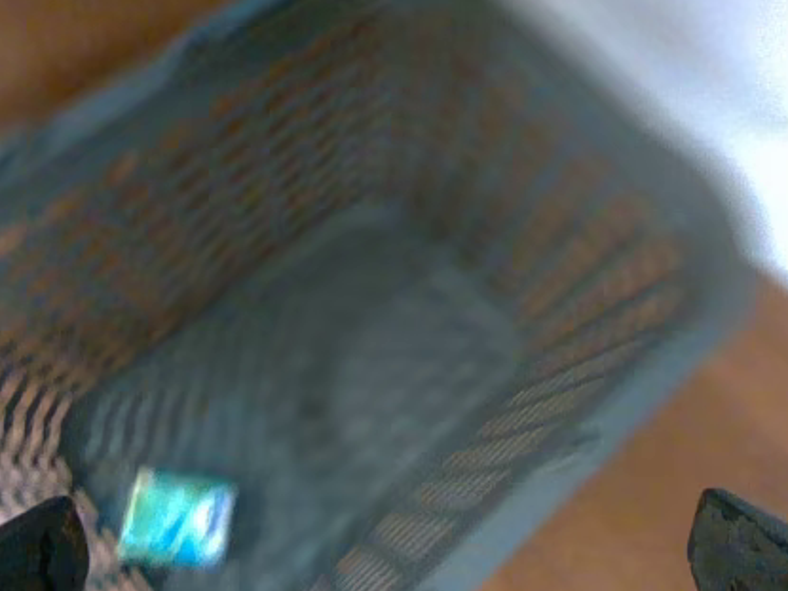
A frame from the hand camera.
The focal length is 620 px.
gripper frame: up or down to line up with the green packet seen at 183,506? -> down
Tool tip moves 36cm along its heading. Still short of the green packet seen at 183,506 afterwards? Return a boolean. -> false
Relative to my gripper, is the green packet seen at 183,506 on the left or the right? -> left
